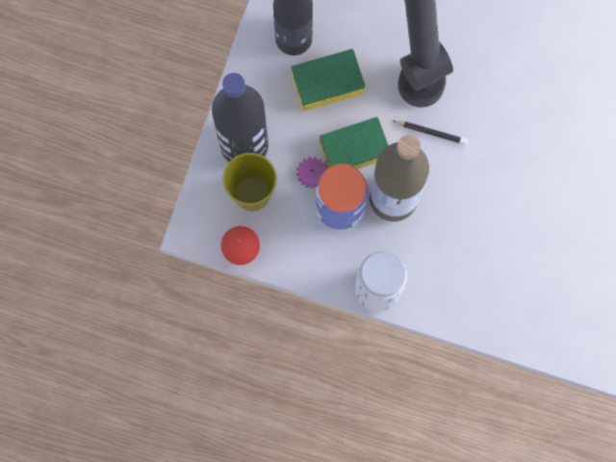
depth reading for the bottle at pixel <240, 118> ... 6 feet
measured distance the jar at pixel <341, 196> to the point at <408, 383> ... 4 feet
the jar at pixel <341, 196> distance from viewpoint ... 6 feet
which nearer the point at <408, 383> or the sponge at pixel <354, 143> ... The sponge at pixel <354, 143>
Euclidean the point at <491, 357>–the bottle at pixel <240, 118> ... 2 feet
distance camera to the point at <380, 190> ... 6 feet
